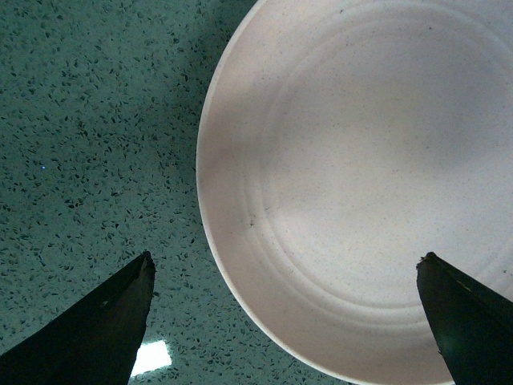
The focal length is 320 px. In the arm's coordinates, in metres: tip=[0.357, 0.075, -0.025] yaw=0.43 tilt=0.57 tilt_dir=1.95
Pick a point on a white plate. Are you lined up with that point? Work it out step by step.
White plate: pixel (355, 143)
Spot straight below the gripper: (267, 243)
Offset right in the image ≈ 0.047 m
Offset up in the image ≈ 0.054 m
Image right, in the arm's axes = (cos(yaw), sin(yaw)) = (cos(0.43), sin(0.43)) = (0.909, 0.417)
Image up, in the arm's axes = (-sin(yaw), cos(yaw)) = (-0.417, 0.909)
Move = offset right × image right + offset up × image up = 0.047 × (0.909, 0.417) + 0.054 × (-0.417, 0.909) = (0.020, 0.069) m
Target = tip + move = (0.357, 0.075) + (0.020, 0.069) = (0.377, 0.144) m
Length of the move = √(0.020² + 0.069²) = 0.072 m
Lined up (within 0.02 m)? 0.072 ≥ 0.02, so no
